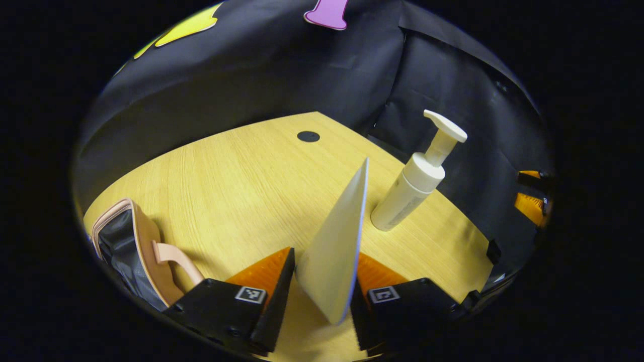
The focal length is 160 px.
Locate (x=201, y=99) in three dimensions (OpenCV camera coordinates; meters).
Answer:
(-0.255, -0.200, 0.220)

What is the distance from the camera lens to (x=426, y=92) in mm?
491

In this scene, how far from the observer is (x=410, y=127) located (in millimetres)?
657

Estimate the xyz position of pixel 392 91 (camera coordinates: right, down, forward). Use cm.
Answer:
(29.8, -43.3, 51.4)

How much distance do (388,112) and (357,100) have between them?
0.173 m

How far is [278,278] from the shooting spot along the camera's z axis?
78 millimetres

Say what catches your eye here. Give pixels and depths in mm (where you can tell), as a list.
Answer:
- small square black-and-white marker tag [250, 294]: 53 mm
- black angular mount block [211, 311]

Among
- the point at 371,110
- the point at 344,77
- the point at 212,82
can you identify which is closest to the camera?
the point at 212,82

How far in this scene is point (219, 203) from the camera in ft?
0.709

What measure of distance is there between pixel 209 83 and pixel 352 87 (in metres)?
0.459

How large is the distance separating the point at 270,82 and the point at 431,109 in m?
0.738

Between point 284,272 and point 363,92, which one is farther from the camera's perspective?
point 363,92

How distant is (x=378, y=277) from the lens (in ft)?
0.250

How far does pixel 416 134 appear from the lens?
690 millimetres

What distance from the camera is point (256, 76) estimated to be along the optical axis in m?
0.265

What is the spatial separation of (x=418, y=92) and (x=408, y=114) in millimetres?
135

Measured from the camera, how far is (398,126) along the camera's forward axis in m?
0.647

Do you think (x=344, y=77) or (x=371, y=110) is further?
(x=371, y=110)
